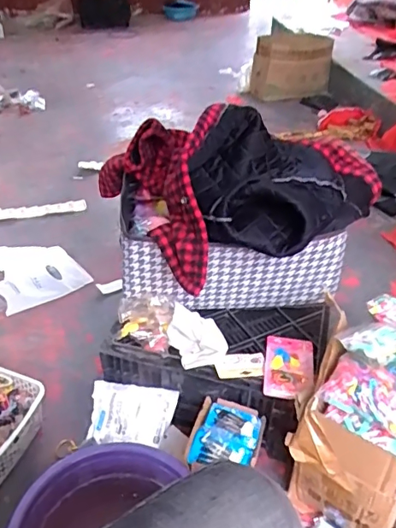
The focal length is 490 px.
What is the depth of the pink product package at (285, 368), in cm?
83.3
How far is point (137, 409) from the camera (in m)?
0.88
